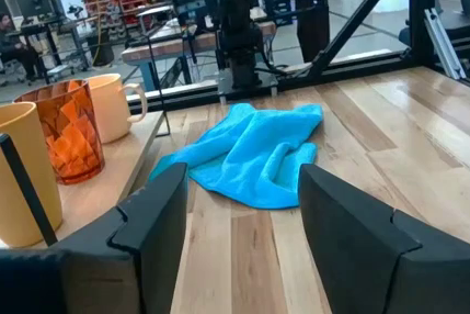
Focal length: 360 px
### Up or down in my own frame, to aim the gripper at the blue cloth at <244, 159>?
down

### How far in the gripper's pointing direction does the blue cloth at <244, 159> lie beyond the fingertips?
33.4 centimetres

